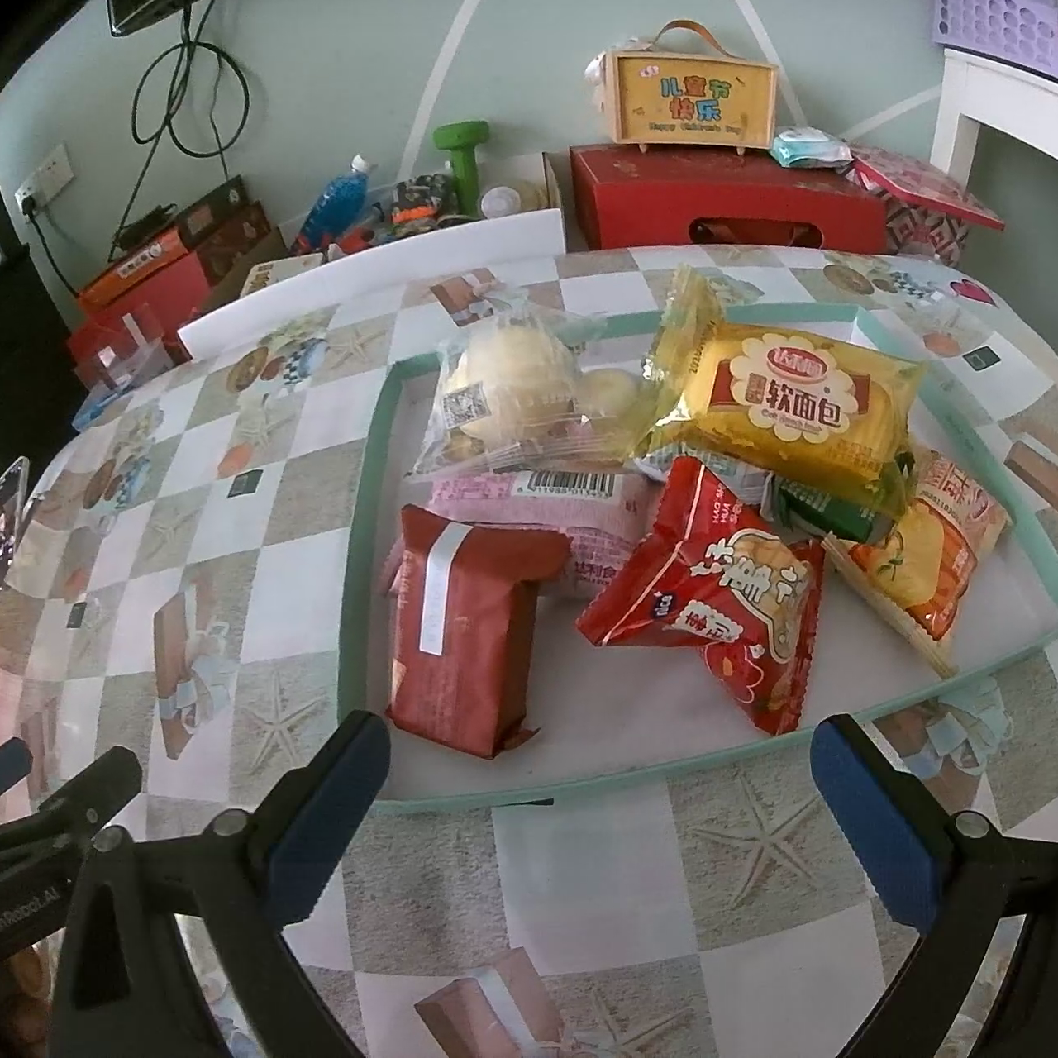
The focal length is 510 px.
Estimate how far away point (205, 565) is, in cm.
22.5
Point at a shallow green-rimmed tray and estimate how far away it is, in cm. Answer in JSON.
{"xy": [356, 579], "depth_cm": 18.8}
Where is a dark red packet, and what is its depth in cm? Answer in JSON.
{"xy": [464, 629], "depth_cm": 15.0}
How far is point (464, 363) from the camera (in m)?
0.185
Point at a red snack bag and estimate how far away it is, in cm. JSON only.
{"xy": [712, 604], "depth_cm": 13.5}
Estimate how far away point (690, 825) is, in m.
0.153
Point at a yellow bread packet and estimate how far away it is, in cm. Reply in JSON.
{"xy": [794, 406], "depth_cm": 13.9}
